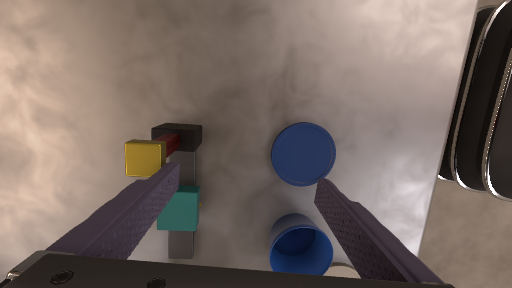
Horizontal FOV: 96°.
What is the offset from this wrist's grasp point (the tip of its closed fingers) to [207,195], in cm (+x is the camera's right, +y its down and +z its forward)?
(-6.5, 4.1, 13.7)

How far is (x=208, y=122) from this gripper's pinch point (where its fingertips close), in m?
0.145

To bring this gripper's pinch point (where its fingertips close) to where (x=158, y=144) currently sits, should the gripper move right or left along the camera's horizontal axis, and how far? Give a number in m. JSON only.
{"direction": "left", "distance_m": 0.070}

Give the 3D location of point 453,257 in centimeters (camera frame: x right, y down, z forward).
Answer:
(112.7, 64.8, 132.8)

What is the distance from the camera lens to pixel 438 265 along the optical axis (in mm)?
1331

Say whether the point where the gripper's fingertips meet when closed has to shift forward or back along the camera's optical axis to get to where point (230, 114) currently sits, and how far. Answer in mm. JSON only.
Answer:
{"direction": "forward", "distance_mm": 116}

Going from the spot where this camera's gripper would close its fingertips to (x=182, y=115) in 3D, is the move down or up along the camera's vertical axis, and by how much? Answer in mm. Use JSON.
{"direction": "up", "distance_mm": 73}

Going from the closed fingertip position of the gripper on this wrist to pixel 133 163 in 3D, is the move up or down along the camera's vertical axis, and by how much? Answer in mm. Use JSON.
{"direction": "up", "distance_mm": 19}

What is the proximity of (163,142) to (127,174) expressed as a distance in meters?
0.037

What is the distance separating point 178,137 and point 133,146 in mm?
81

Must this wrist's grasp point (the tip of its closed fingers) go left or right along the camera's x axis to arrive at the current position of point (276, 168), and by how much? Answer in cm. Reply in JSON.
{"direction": "right", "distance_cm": 3.6}

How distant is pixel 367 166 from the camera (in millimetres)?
352

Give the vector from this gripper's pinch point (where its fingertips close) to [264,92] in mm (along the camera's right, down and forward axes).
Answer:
(18, -105, 114)

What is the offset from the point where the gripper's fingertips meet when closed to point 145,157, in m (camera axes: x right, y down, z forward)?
(-0.080, -0.024, -0.024)

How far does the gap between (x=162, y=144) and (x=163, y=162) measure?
0.050 ft

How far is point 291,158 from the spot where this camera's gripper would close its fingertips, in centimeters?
14.1

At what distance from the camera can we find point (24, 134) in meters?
0.306

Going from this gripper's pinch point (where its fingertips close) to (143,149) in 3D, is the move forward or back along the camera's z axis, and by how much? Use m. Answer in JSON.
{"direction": "back", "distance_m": 0.025}

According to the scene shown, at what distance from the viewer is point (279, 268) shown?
33.5 cm

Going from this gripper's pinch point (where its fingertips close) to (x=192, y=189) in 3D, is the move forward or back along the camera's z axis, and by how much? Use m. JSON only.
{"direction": "forward", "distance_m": 0.108}
